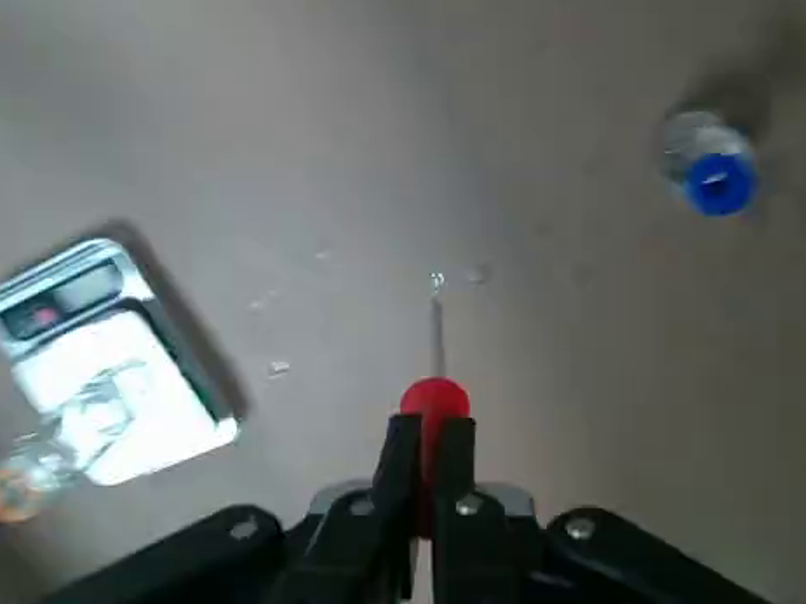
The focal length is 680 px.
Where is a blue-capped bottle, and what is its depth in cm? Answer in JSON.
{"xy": [707, 155], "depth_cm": 37.9}
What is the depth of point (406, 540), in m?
0.118
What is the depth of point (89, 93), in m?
0.515
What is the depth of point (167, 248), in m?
0.548
